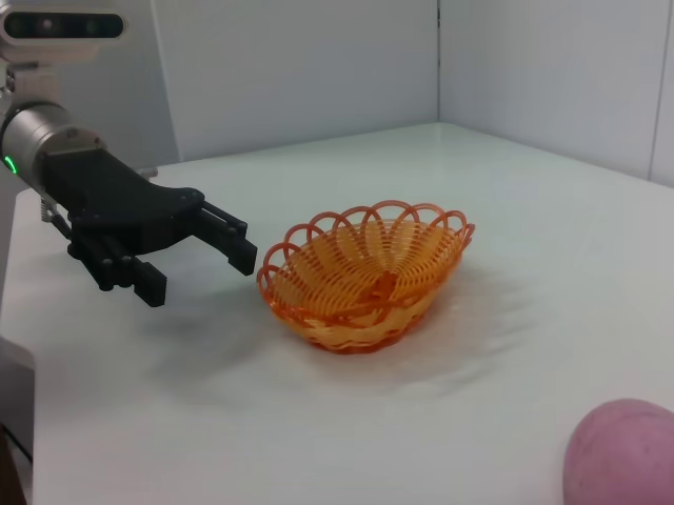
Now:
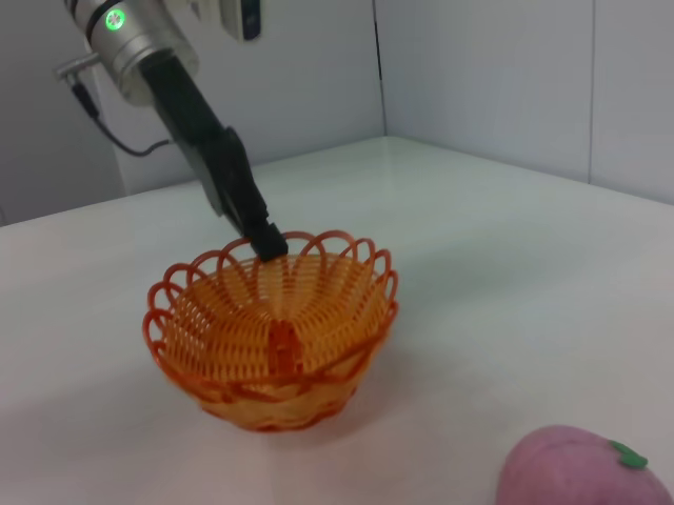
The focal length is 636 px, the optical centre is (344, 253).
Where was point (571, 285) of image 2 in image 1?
[632, 276]
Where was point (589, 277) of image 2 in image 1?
[651, 270]
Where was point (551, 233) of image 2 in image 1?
[611, 225]
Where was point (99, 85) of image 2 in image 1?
[163, 51]
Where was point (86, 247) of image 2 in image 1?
hidden
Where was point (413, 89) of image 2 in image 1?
[471, 77]
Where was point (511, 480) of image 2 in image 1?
[585, 446]
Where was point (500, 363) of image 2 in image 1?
[561, 344]
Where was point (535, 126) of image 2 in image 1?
[598, 120]
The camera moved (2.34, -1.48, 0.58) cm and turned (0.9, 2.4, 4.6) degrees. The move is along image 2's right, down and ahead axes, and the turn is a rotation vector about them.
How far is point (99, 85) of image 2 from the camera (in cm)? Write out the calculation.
Match in image 1: (163, 51)
Lens distortion: small
Without the rotation = (163, 51) rotated by (-0.9, -2.4, -4.6) degrees = (119, 76)
Disparity in x = 119 - 99 = 20 px
Pixels from centre = 119 - 344 = -225 px
Depth = (focal length * move right - pixels from centre * move ahead) / disparity = (636 * 2.34 - (-225) * 0.58) / 20 = (1488.24 - (-130.5)) / 20 = 1618.74 / 20 = 80.9 cm
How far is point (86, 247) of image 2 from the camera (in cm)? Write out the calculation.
Match in image 1: hidden, so can't triangulate
Depth ≈ 66.3 cm
